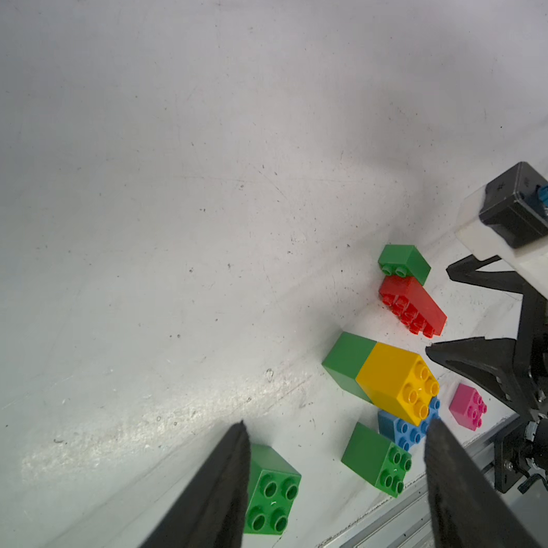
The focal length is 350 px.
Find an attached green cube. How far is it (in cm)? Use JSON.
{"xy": [401, 260], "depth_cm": 29.7}
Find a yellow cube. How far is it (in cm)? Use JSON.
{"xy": [397, 382], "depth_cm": 22.4}
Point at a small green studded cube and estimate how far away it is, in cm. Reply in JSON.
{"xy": [272, 488], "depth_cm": 20.3}
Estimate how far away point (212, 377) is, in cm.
22.0
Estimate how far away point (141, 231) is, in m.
0.195
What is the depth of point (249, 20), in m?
0.237
